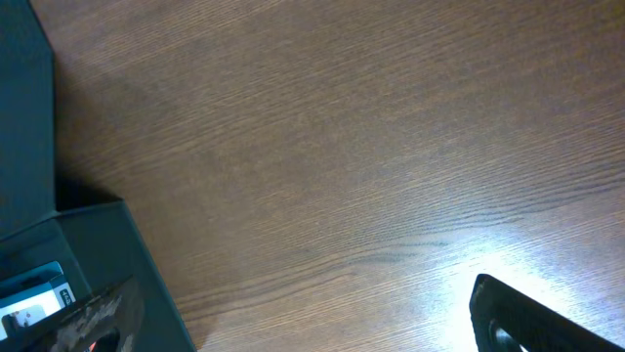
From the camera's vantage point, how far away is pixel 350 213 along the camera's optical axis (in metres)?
0.32

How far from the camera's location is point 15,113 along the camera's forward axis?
0.972 ft

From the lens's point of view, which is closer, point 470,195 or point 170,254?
point 470,195

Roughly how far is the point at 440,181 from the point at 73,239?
0.33 meters

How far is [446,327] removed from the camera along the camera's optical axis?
31.9cm

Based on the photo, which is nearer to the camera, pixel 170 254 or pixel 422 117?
pixel 422 117

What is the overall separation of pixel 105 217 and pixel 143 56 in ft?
0.53

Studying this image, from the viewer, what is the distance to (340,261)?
1.050ft

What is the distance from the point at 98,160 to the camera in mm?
326

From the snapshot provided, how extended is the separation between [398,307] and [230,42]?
1.028ft

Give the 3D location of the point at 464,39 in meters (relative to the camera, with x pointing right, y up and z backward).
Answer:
(0.147, 0.129, -0.299)

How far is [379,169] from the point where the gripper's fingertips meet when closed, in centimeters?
23.1

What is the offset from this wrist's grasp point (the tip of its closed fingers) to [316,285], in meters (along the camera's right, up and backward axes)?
(0.008, -0.077, -0.228)

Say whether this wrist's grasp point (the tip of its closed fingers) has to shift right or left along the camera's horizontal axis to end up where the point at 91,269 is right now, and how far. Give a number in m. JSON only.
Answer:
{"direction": "left", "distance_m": 0.181}

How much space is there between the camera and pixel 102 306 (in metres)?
0.08

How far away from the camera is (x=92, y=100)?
1.055ft

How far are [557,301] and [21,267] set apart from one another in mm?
556

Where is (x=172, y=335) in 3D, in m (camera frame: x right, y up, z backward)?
(-0.138, -0.161, -0.316)

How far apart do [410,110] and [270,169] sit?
0.485 ft

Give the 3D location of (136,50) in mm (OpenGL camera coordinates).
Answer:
(-174, 125, -316)

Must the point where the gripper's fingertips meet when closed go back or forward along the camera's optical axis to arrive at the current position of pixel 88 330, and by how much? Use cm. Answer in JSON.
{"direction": "back", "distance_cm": 2.3}

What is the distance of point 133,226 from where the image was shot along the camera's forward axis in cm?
32.6

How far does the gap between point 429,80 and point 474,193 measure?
0.12 meters

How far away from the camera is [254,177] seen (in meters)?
0.32
